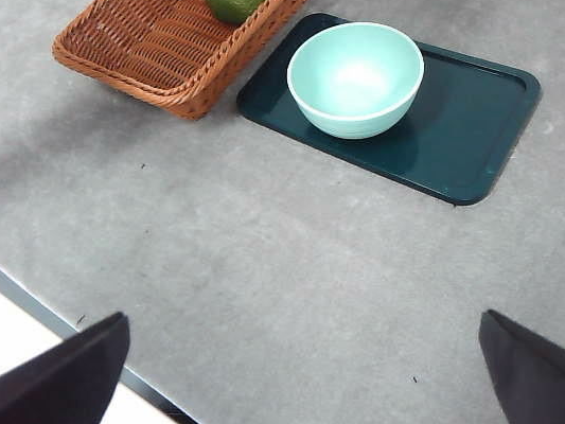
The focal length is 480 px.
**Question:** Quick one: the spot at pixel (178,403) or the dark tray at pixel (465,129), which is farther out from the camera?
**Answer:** Probably the dark tray at pixel (465,129).

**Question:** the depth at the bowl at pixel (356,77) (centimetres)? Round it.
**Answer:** Approximately 47 centimetres.

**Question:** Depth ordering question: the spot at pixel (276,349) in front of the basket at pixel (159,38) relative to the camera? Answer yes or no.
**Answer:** yes

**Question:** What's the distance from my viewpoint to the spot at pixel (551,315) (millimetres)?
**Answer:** Its depth is about 343 millimetres.

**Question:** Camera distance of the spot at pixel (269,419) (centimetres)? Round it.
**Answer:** Approximately 34 centimetres.

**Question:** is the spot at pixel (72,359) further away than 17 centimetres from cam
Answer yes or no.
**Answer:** no

